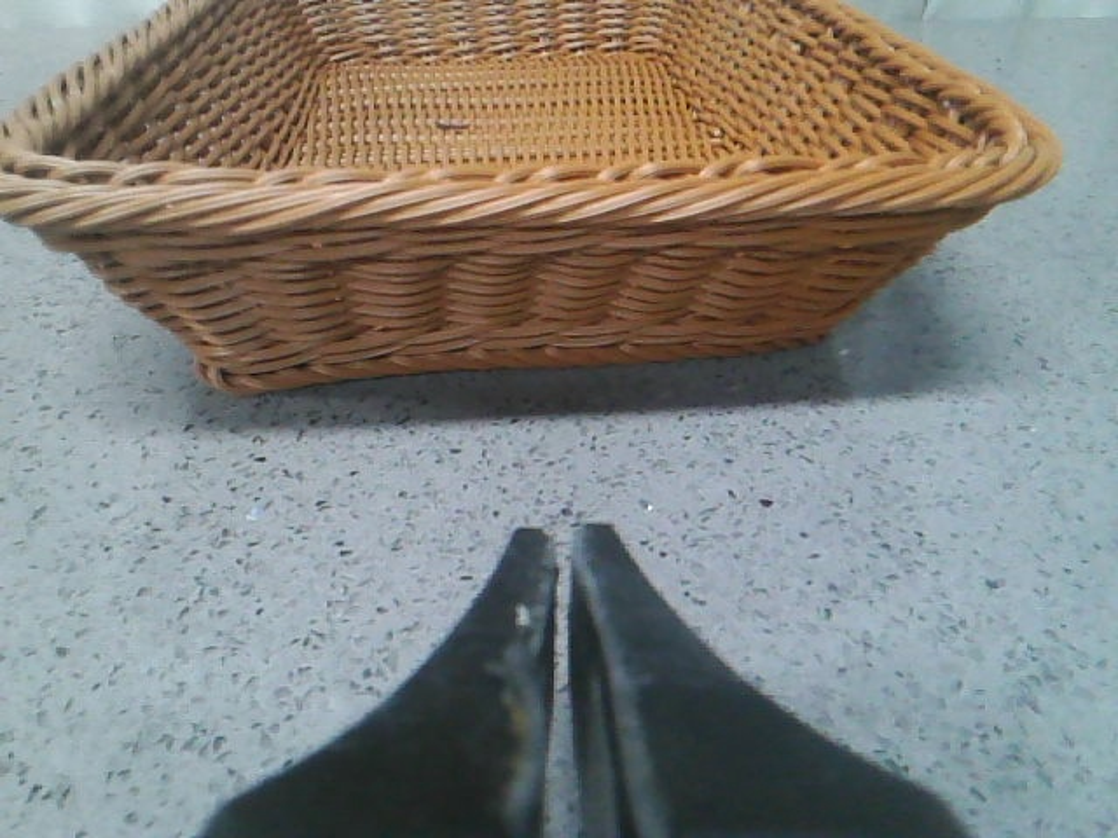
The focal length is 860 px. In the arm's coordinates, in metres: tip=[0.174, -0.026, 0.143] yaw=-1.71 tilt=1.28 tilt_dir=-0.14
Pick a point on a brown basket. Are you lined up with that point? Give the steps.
Brown basket: at (524, 208)
Spot straight below the gripper: (546, 777)
Error right in the image ≈ -0.008 m
Error up in the image ≈ 0.085 m
Image right, in the arm's axes = (cos(yaw), sin(yaw)) = (cos(-1.71), sin(-1.71)) = (-0.139, -0.990)
Image up, in the arm's axes = (-sin(yaw), cos(yaw)) = (0.990, -0.139)
Move = error right × image right + error up × image up = -0.008 × (-0.139, -0.990) + 0.085 × (0.990, -0.139) = (0.085, -0.004) m
Target = tip + move = (0.174, -0.026) + (0.085, -0.004) = (0.259, -0.030) m
Distance to move = √(0.085² + (-0.004)²) = 0.085 m
Lined up (within 0.02 m)? 0.085 ≥ 0.02, so no
